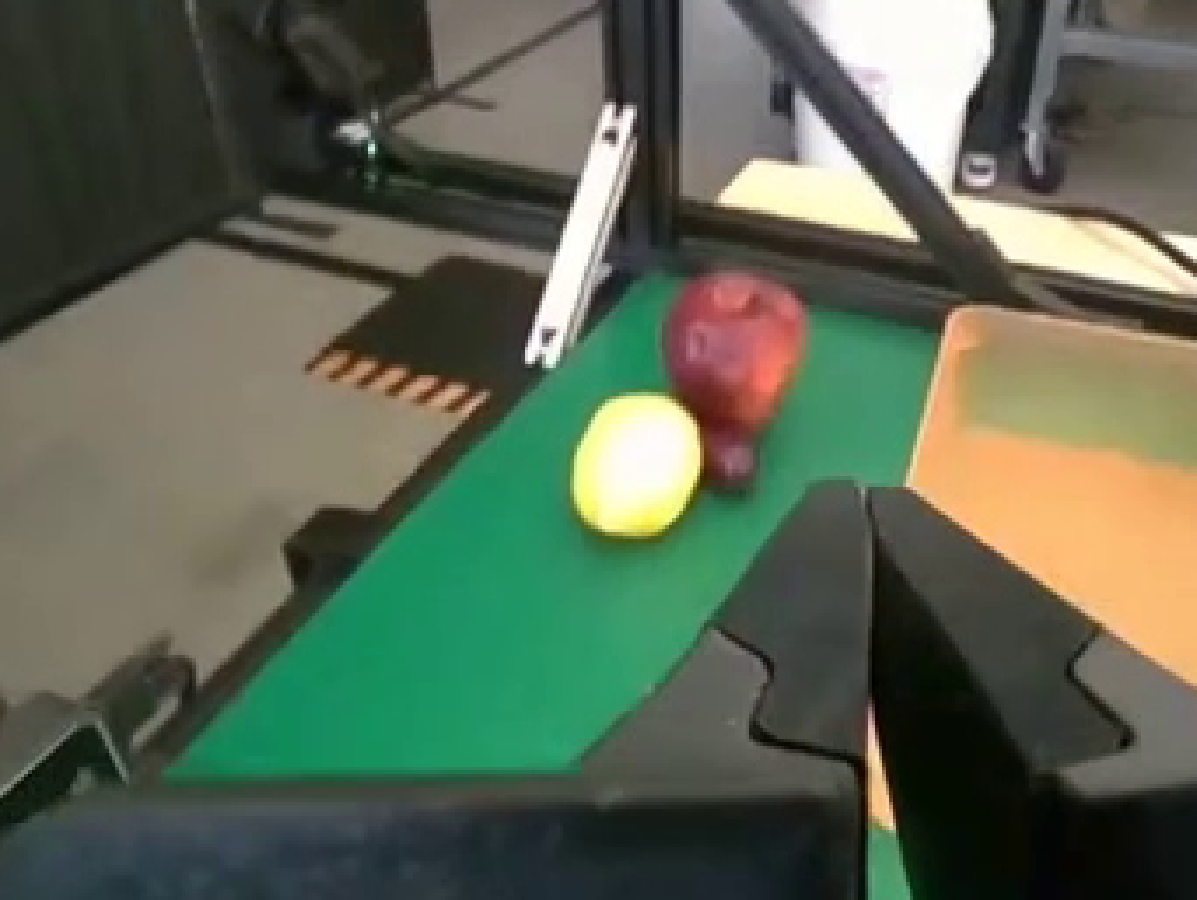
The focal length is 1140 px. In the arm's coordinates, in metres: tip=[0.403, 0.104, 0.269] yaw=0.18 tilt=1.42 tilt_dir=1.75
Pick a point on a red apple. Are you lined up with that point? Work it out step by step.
Red apple: pixel (736, 313)
Where the gripper would land if lowered vertically: below the picture
Gap right in the picture ≈ -0.017 m
Gap up in the picture ≈ 0.371 m
Picture right, in the arm's axes = (cos(yaw), sin(yaw)) = (cos(0.18), sin(0.18)) = (0.984, 0.179)
Picture up, in the arm's axes = (-sin(yaw), cos(yaw)) = (-0.179, 0.984)
Move = gap right · picture right + gap up · picture up = -0.017 · (0.984, 0.179) + 0.371 · (-0.179, 0.984) = (-0.083, 0.362) m
Target = tip + move = (0.403, 0.104) + (-0.083, 0.362) = (0.320, 0.466) m
Distance to move = √((-0.083)² + 0.362²) = 0.371 m
Lined up (within 0.02 m)? 0.371 ≥ 0.02, so no
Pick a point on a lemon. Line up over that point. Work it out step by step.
Lemon: pixel (635, 467)
Where the gripper would land if lowered vertically: below the picture
Gap right in the picture ≈ -0.058 m
Gap up in the picture ≈ 0.303 m
Picture right, in the arm's axes = (cos(yaw), sin(yaw)) = (cos(0.18), sin(0.18)) = (0.984, 0.179)
Picture up, in the arm's axes = (-sin(yaw), cos(yaw)) = (-0.179, 0.984)
Move = gap right · picture right + gap up · picture up = -0.058 · (0.984, 0.179) + 0.303 · (-0.179, 0.984) = (-0.111, 0.288) m
Target = tip + move = (0.403, 0.104) + (-0.111, 0.288) = (0.292, 0.392) m
Distance to move = √((-0.111)² + 0.288²) = 0.309 m
Already lined up (within 0.02 m)? 0.309 ≥ 0.02, so no
